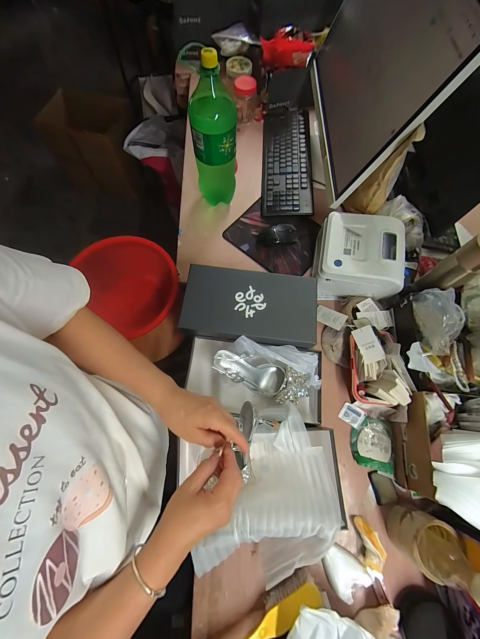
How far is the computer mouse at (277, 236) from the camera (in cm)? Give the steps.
Edges: (256, 238), (297, 233)
Physical size: about 11.8 cm
Apparent size = sqrt((297 - 256)^2 + (238 - 233)^2) = 41 px
Focal length: about 250 px
Distance from the camera = focal length * physical size / apparent size = 250 * 11.8 / 41 = 72.0 cm
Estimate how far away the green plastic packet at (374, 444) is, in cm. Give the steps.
Edges: (371, 418), (371, 471)
Physical size: about 11.5 cm
Apparent size = 471 - 418 = 53 px
Distance from the camera = focal length * physical size / apparent size = 250 * 11.5 / 53 = 54.2 cm
